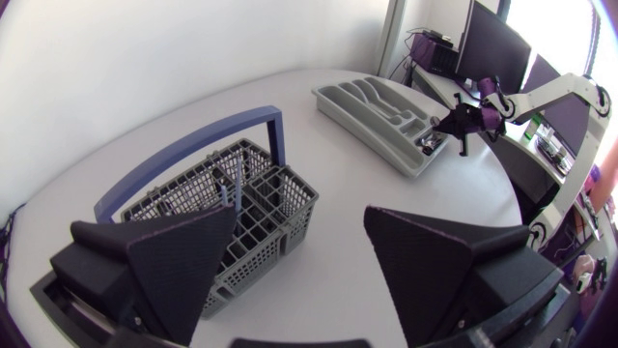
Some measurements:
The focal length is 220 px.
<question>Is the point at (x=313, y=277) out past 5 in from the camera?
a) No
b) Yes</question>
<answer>b) Yes</answer>
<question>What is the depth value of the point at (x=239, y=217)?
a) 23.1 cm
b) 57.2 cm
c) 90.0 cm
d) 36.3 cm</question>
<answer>a) 23.1 cm</answer>
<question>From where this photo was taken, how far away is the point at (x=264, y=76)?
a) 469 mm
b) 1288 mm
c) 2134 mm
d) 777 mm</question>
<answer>d) 777 mm</answer>
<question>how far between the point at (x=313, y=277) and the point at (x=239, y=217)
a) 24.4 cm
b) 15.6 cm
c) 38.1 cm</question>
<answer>b) 15.6 cm</answer>
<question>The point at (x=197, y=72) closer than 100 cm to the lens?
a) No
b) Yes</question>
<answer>b) Yes</answer>
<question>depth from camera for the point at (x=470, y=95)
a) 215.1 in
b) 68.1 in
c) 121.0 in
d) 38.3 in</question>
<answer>d) 38.3 in</answer>
